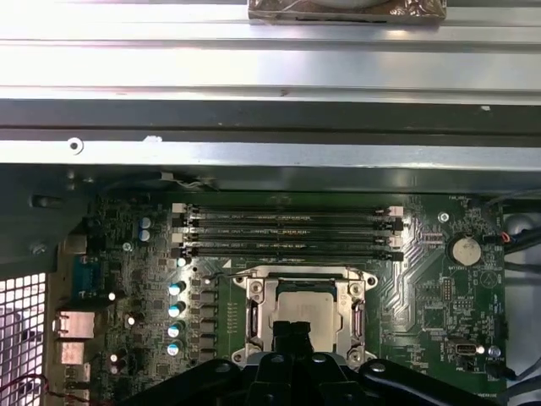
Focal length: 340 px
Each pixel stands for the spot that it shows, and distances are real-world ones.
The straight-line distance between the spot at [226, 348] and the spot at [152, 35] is 255 millimetres.
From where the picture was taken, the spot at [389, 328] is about 237 millimetres away.
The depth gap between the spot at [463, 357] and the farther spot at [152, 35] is 42 millimetres.
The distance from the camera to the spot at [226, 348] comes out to 237 millimetres.
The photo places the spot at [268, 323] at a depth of 231 millimetres.
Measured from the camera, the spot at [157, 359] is 238 millimetres away.
